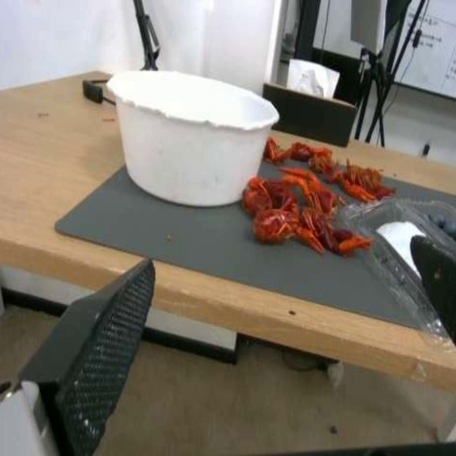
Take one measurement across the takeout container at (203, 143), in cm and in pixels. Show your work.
Actual size ≈ 17.9 cm
Opposite edges: (120, 123), (261, 157)
Apparent size = sqrt((261 - 120)^2 + (157 - 123)^2) = 145 px
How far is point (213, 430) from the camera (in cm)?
103.2
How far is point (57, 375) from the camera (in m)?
0.068
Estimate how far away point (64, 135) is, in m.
0.495
